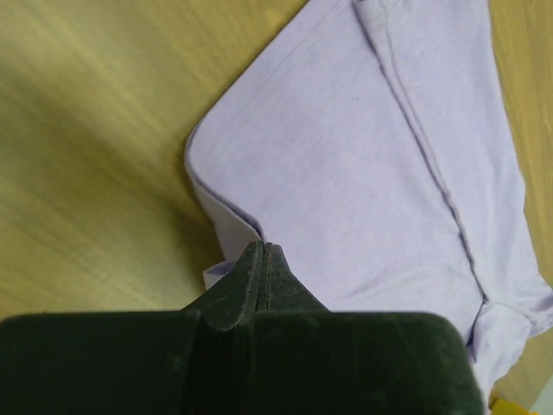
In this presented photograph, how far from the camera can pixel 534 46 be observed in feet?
1.113

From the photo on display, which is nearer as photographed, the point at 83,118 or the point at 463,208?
the point at 83,118

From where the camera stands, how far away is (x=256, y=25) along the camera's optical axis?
187mm

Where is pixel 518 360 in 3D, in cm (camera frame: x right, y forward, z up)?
(43.1, 60.3, -26.8)

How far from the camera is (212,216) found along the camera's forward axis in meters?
0.205

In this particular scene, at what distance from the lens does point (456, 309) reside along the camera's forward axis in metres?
0.415

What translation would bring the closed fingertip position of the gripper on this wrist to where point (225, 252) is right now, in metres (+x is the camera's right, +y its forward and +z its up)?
(-0.028, 0.066, -0.010)

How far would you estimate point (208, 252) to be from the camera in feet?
0.696

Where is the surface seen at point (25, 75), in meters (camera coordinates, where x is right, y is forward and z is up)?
(-0.108, 0.142, 0.058)

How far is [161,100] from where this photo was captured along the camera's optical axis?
173mm

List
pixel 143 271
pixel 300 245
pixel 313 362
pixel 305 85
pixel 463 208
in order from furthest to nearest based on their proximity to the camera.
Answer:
pixel 463 208 → pixel 300 245 → pixel 305 85 → pixel 143 271 → pixel 313 362

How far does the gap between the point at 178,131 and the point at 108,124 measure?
0.034m

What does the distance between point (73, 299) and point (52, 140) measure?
83 mm

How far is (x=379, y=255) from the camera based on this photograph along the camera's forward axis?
302 mm

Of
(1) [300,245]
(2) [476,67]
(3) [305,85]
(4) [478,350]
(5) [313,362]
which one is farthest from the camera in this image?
(4) [478,350]

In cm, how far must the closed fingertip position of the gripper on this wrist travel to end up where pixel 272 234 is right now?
8.4

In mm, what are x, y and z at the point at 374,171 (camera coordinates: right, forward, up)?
(76, 269, 32)

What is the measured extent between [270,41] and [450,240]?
283 millimetres

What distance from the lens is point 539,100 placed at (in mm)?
377

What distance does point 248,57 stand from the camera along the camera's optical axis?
190 mm

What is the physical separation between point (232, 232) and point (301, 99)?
3.72 inches

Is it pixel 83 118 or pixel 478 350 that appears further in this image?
pixel 478 350

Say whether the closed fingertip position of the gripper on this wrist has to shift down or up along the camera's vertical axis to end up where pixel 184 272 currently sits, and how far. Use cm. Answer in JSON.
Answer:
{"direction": "down", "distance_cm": 2.1}

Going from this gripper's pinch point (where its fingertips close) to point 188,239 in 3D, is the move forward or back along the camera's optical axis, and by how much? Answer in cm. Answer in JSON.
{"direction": "forward", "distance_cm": 5.3}

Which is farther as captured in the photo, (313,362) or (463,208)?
(463,208)

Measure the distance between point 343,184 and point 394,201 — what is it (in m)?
0.064
